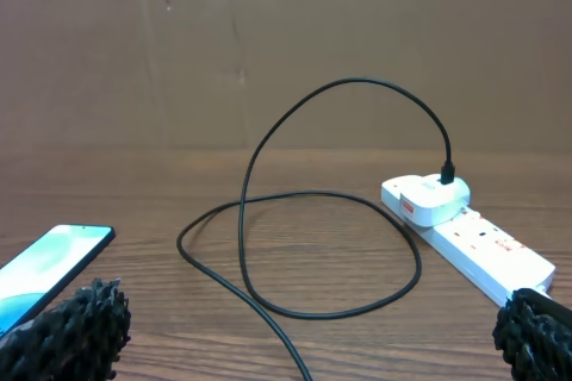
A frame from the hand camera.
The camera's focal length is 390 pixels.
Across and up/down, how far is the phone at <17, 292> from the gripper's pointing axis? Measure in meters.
left by 0.274 and down by 0.175
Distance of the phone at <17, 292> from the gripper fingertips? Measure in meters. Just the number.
0.378
